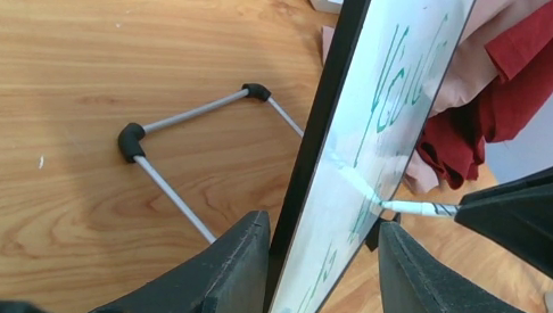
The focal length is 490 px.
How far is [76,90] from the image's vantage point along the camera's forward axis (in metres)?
0.280

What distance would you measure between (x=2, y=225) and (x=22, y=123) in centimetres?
5.5

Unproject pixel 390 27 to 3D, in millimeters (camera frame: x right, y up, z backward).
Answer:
(33, 37, -140)

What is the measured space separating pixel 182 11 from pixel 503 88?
1.035ft

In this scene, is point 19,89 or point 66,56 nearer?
point 19,89

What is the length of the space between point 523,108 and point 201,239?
359mm

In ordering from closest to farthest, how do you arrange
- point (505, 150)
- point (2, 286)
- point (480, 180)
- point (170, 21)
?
point (2, 286), point (170, 21), point (480, 180), point (505, 150)

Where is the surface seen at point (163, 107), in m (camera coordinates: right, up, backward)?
(-0.070, 0.031, -0.319)

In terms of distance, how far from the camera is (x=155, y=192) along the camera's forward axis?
0.916ft

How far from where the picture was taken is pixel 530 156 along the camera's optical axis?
0.780 metres

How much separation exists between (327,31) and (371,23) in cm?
44.5

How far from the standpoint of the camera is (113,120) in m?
0.287

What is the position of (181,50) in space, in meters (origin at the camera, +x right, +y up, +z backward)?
(-0.067, 0.076, -0.363)

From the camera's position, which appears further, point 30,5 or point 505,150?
point 505,150

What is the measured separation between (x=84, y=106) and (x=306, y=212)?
0.185m

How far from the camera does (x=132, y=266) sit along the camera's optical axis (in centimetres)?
24.5

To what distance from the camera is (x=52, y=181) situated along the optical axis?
0.241 meters

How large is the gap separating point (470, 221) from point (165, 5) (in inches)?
10.66

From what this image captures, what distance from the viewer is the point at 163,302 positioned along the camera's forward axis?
8.2 cm

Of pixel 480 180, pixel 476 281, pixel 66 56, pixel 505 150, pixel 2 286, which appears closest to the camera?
pixel 2 286

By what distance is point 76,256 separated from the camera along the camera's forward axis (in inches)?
9.02

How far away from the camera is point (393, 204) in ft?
1.131

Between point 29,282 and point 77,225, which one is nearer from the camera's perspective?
point 29,282
